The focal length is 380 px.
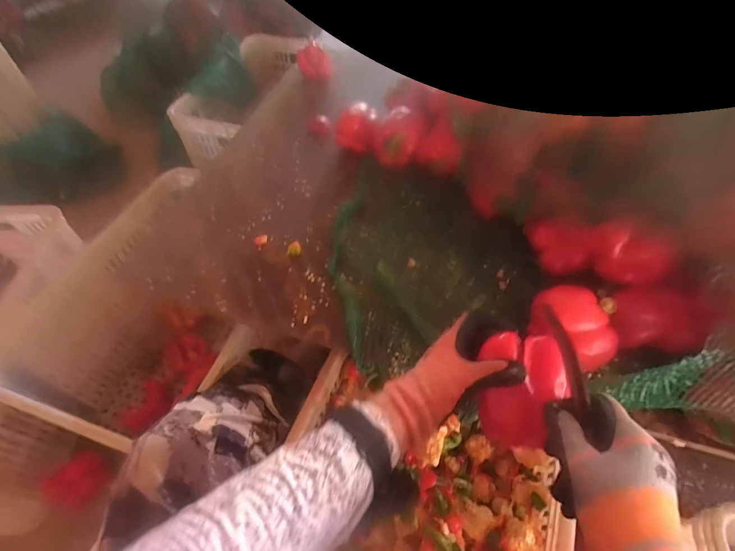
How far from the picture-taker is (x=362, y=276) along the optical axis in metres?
0.56

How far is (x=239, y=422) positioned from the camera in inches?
17.83

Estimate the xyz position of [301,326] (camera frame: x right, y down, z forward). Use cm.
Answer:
(-9.1, 7.0, 52.4)

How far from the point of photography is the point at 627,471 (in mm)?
269

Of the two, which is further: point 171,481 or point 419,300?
point 419,300

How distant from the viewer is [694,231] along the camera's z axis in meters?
0.44

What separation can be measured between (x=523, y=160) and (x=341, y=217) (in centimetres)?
28.9

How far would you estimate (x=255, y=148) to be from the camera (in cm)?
76.1

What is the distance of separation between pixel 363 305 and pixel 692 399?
1.217 ft

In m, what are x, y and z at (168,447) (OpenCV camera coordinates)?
(-0.198, 0.171, 0.382)

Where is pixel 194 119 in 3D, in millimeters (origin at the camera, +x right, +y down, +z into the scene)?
(-480, -435, 1068)

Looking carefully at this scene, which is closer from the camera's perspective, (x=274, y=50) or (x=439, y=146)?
(x=439, y=146)

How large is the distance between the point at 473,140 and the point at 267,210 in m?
0.35

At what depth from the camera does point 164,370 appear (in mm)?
856

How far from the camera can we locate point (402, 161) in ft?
2.25

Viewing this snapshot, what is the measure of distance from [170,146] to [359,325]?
3.405ft

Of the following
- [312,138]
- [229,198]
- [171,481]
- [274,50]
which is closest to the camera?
[171,481]

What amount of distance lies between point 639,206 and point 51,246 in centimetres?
99.3

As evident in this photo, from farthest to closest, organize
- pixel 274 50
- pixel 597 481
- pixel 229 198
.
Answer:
pixel 274 50, pixel 229 198, pixel 597 481

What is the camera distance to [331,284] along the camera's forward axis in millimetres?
562

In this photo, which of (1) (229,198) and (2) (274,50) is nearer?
(1) (229,198)

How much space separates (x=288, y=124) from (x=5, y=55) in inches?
47.19

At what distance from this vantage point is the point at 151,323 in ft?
2.87
